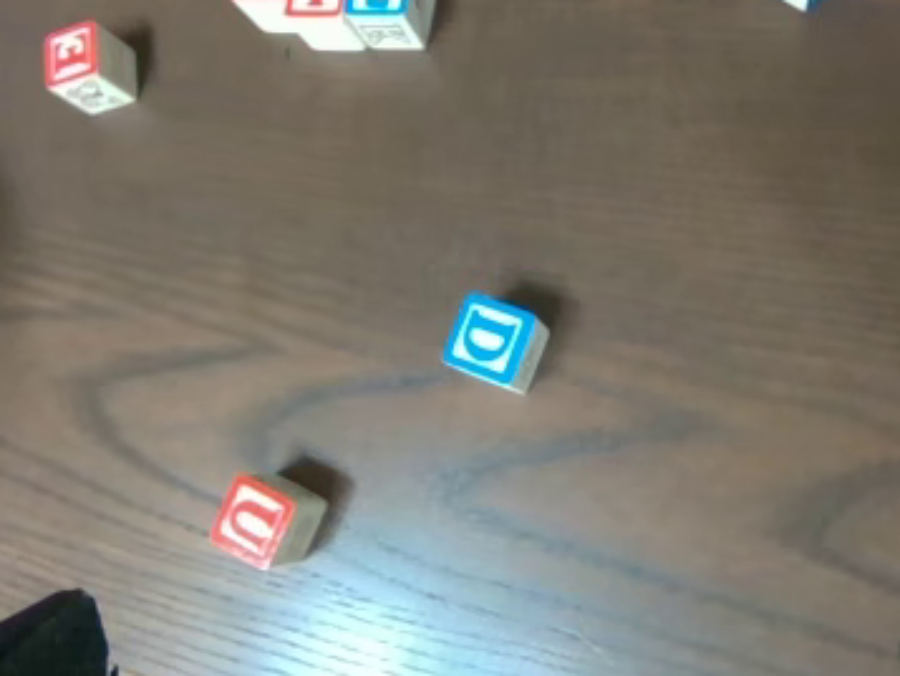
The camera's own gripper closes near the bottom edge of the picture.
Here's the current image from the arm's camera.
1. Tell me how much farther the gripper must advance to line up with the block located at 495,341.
0.217 metres in the pointing direction.
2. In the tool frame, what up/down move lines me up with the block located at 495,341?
Shift 0.056 metres down.
